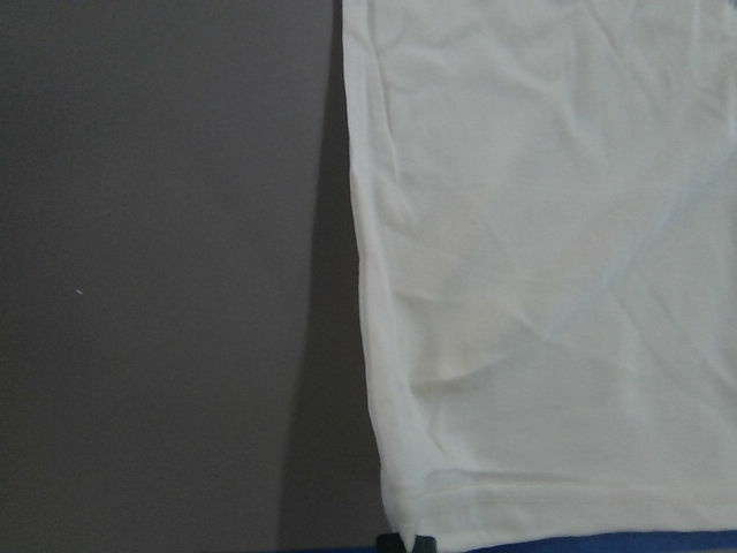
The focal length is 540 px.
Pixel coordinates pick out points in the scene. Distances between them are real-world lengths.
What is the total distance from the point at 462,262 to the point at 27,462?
0.548ft

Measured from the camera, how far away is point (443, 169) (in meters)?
0.212

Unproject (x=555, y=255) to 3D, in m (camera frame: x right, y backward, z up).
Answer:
(0.075, -0.216, 0.010)

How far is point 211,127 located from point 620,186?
16.7 centimetres

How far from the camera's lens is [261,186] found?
0.199 meters

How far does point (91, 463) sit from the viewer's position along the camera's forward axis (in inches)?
7.08

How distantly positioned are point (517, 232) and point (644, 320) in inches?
2.61

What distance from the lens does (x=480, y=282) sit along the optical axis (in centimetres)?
20.9

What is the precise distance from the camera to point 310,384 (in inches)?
7.66

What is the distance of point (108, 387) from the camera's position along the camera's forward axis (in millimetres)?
183

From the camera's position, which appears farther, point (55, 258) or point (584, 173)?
point (584, 173)

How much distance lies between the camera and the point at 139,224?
189 millimetres

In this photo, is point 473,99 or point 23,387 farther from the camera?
point 473,99

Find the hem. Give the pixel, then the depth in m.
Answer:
(541, 508), 0.203 m

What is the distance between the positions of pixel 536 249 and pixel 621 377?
0.207 feet

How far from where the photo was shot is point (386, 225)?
0.205m

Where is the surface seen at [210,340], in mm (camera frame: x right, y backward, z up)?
(-56, -190, -22)
